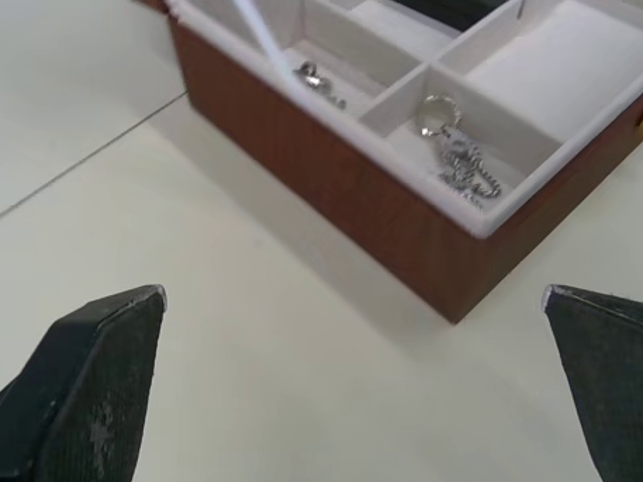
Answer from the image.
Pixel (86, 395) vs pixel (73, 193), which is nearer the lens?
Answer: pixel (86, 395)
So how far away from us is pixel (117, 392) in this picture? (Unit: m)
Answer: 0.075 m
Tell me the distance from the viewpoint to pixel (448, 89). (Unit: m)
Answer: 0.248 m
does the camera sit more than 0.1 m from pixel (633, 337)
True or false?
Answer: false
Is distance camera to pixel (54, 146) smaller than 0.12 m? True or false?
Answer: false
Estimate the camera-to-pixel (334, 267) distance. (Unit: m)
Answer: 0.227 m
